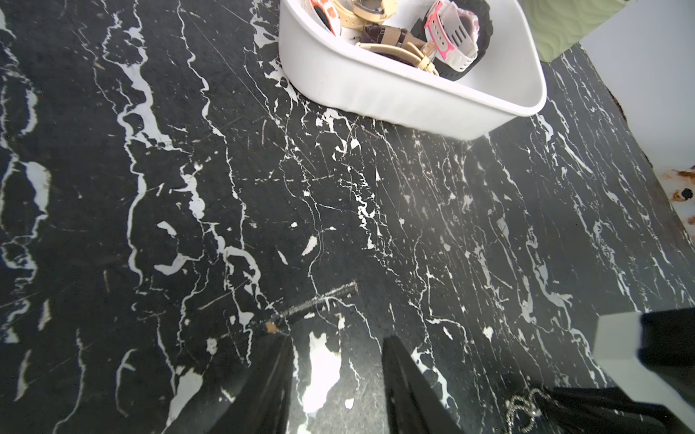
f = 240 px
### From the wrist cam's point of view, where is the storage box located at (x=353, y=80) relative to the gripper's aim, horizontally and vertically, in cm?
1.0 right, then 8.8 up

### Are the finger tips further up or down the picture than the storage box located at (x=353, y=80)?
down

